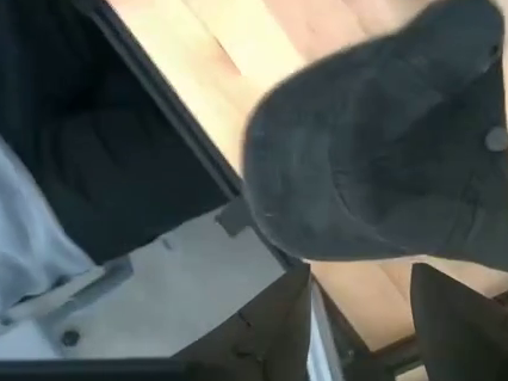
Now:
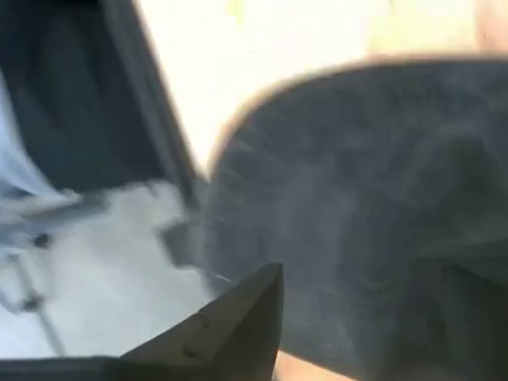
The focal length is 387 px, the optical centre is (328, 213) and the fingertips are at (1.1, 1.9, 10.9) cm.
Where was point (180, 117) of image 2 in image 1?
[214, 140]
